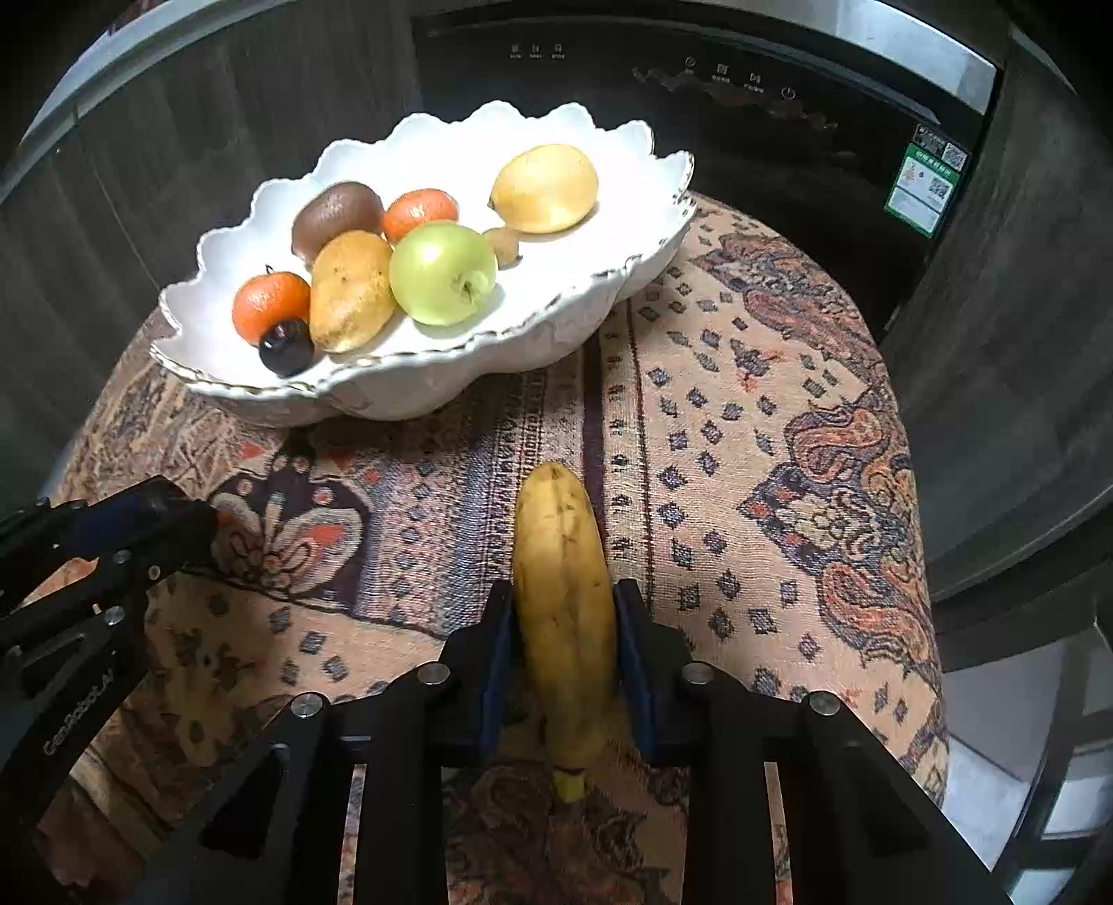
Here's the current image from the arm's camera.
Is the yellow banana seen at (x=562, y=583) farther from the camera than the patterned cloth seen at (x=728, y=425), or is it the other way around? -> the patterned cloth
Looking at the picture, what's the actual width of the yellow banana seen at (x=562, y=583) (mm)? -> approx. 24 mm
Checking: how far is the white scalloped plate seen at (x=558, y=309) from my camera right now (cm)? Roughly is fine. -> approx. 11 cm
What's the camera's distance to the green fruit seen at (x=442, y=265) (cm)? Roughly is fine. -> approx. 16 cm
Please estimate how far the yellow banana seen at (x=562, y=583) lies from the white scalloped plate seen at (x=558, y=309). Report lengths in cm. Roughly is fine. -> approx. 7 cm
